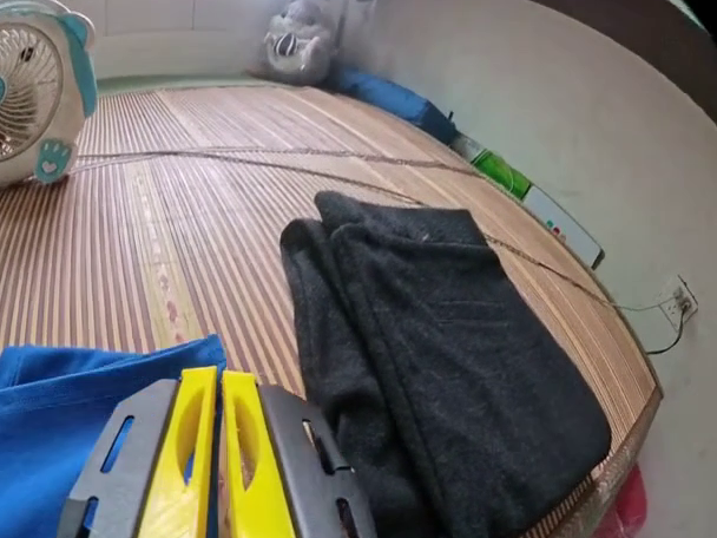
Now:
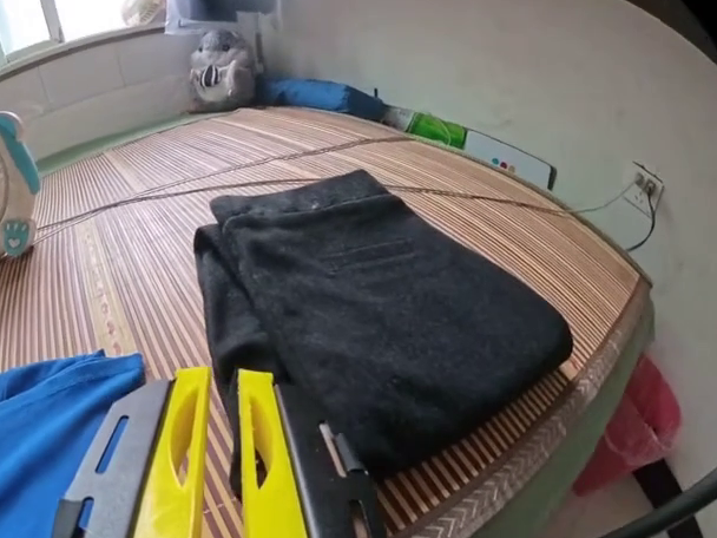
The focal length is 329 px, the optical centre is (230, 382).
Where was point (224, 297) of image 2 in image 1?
[325, 318]
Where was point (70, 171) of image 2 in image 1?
[117, 102]
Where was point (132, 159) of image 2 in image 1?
[191, 108]
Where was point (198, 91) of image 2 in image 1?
[269, 56]
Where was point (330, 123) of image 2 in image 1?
[404, 132]
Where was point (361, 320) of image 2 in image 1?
[471, 394]
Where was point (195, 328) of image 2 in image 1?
[281, 342]
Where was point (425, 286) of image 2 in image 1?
[516, 365]
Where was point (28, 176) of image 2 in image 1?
[86, 93]
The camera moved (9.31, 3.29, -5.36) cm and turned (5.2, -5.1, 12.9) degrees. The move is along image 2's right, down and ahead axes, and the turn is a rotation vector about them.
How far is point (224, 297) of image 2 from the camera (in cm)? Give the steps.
Same point in image 1: (325, 318)
Lens distortion: small
Without the rotation = (325, 318) rotated by (-5.2, 5.1, -12.9) degrees = (342, 324)
Shift in x = 342 - 224 = 118 px
Pixels from centre = 342 - 230 = 112 px
Depth = (focal length · move right - pixels from centre · move ahead) / shift = (329 · 9.31 - 112 · (-5.36)) / 118 = (3062.99 - (-600.32)) / 118 = 3663.31 / 118 = 31.0 cm
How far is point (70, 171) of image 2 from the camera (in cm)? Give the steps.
Same point in image 1: (117, 102)
Lens distortion: too large to triangulate
Depth ≈ 85.5 cm
